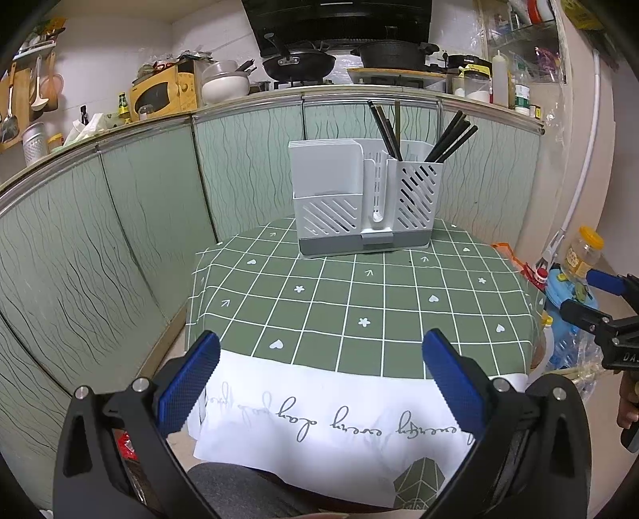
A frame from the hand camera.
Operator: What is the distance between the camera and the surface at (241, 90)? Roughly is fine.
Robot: 708 millimeters
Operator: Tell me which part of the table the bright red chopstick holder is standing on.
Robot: The chopstick holder is white and grey, not bright red, and it stands at the back of the table.
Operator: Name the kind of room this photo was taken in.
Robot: A kitchen
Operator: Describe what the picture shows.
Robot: Black gripper jaws with blue pads face a table with a green and white cloth and a pale plastic holder of black chopsticks, with cabinets and a counter of cookware behind.
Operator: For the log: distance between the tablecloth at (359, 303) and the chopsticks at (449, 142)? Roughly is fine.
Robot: 277 millimeters
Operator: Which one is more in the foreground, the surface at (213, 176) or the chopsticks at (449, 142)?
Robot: the chopsticks at (449, 142)
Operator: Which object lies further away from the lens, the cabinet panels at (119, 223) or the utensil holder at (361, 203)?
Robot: the cabinet panels
